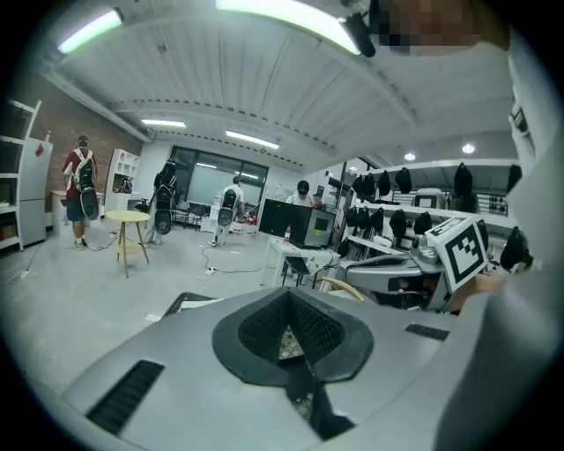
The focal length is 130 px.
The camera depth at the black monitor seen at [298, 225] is 1.51 metres.
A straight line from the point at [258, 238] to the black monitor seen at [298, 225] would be 2.94 metres long.
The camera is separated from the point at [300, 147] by 3.25 metres.
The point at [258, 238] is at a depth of 4.24 metres.
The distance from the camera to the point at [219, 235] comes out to 2.85 metres.
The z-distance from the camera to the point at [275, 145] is 2.71 metres.
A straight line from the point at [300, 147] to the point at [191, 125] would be 3.07 metres long.
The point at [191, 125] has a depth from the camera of 2.70 metres.
